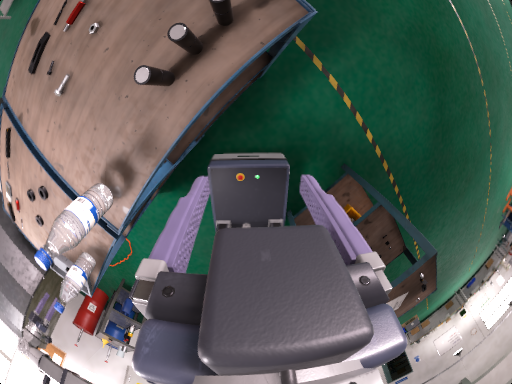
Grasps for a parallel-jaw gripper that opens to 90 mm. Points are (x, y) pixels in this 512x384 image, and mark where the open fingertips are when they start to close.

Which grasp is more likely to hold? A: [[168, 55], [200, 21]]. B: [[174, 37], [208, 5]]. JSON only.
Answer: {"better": "A", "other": "finger_hits_object"}

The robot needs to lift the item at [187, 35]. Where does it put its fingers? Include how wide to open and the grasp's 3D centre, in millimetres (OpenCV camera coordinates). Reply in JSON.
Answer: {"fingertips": [[172, 51], [198, 26]], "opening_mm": 46, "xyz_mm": [-89, -193, 176]}

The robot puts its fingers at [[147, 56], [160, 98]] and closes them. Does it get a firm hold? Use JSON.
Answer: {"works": true}

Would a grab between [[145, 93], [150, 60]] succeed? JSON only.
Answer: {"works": true}

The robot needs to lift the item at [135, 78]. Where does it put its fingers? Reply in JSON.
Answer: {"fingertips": [[149, 92], [157, 60]]}

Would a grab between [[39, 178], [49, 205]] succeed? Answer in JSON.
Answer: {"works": true}

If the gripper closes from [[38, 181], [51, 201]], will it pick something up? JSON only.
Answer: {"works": true}

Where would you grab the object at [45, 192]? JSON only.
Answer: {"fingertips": [[39, 182], [49, 201]]}

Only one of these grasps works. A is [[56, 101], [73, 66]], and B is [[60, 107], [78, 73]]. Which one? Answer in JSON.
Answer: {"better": "A", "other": "misses"}

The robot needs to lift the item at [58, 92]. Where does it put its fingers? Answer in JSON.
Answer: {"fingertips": [[58, 101], [71, 70]]}

